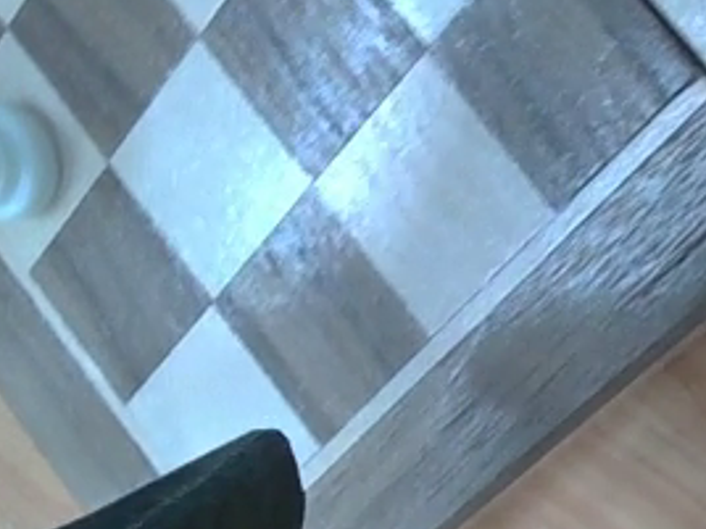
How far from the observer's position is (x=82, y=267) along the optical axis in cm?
21.5

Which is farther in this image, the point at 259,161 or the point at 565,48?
the point at 259,161

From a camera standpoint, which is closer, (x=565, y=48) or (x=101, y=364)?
(x=565, y=48)

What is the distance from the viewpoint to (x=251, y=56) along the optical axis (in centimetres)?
18.6

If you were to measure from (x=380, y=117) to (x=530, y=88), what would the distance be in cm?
2.6

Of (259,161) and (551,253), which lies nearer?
(551,253)

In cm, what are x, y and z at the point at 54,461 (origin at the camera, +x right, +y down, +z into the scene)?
(-5.3, 3.7, 22.7)

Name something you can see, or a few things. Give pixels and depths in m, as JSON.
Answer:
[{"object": "board", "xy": [407, 43], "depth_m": 0.169}]

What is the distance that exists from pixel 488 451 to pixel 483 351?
0.015m

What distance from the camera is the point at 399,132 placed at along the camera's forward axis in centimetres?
17.2

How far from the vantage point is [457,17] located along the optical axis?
164 mm

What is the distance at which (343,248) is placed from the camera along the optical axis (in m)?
0.181

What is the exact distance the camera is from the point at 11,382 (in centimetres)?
23.1

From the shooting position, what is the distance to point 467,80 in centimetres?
16.4

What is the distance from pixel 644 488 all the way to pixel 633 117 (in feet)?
0.222

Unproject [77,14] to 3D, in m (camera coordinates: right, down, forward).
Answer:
(-0.043, -0.041, 0.206)

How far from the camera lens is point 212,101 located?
19.2 cm

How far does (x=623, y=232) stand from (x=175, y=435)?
0.093 m
